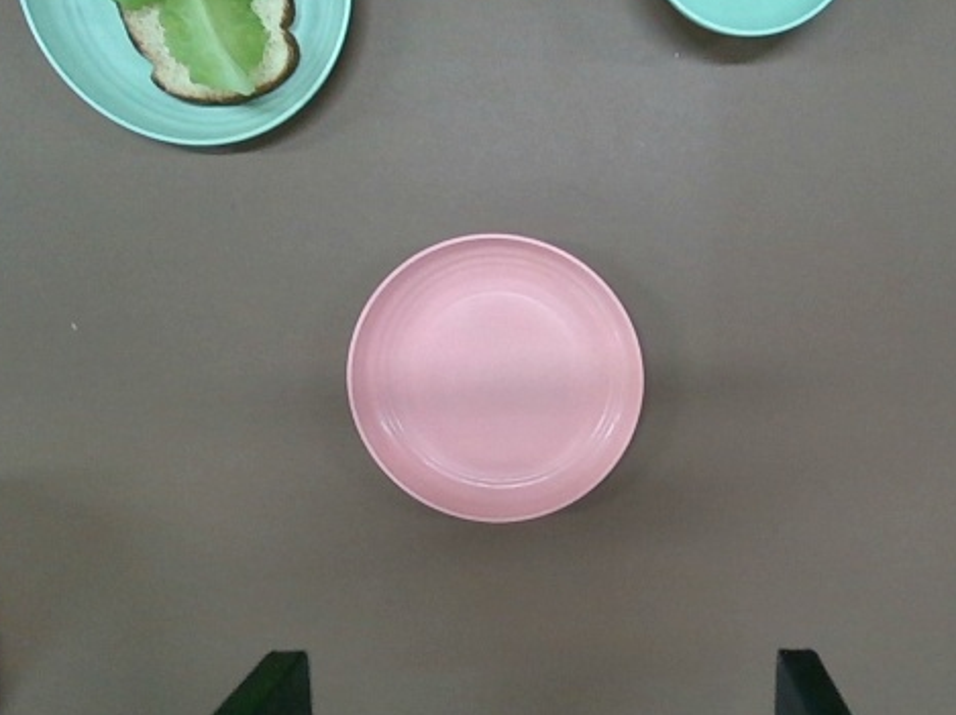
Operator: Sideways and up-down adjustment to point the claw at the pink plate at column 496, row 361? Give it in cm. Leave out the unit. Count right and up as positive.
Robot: [-6.0, +3.3]
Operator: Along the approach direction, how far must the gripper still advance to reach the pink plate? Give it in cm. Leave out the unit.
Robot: 39.3
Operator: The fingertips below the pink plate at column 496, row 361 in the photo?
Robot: yes
